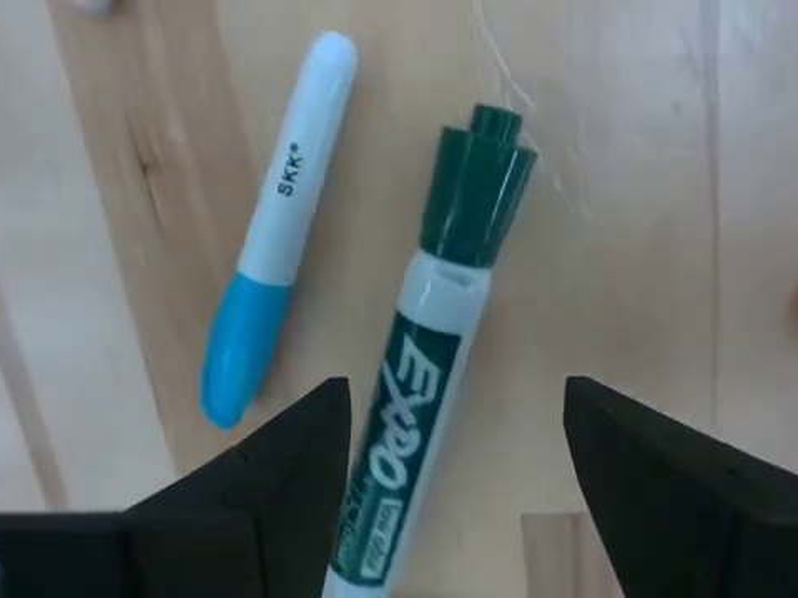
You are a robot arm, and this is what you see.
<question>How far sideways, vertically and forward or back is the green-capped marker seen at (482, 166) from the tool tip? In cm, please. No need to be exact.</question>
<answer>0 cm to the right, 4 cm up, 0 cm forward</answer>
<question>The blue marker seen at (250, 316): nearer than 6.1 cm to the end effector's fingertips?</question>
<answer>yes</answer>
